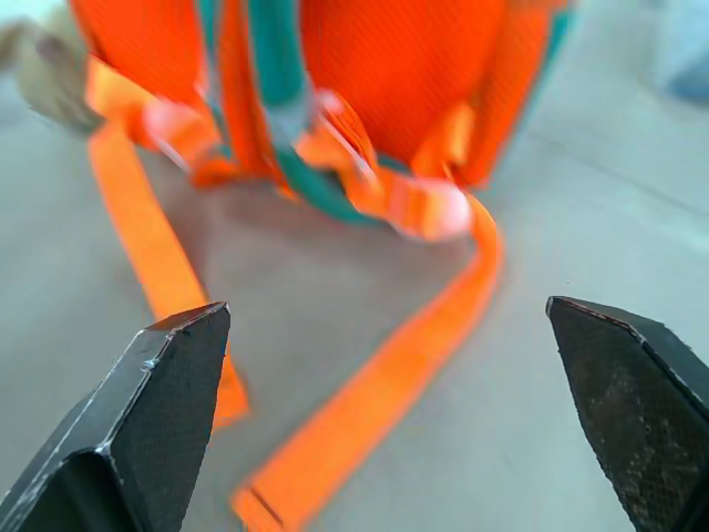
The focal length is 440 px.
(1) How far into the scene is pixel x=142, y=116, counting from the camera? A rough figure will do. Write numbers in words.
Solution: twenty-four centimetres
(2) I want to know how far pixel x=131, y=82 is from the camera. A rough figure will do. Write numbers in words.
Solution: twenty-four centimetres
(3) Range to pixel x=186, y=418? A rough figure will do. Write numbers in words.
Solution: eight centimetres
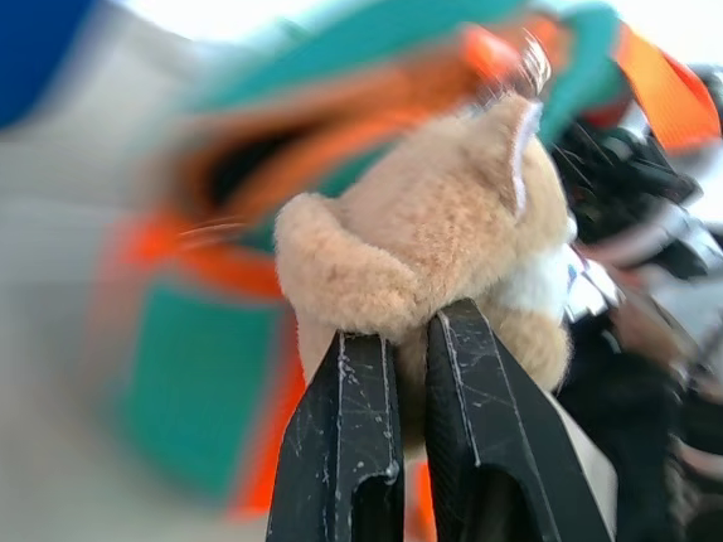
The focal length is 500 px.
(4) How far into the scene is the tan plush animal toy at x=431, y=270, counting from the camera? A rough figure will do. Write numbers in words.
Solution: eight centimetres
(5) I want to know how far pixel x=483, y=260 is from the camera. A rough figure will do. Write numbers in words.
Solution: nine centimetres
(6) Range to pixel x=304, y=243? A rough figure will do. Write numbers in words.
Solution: eight centimetres
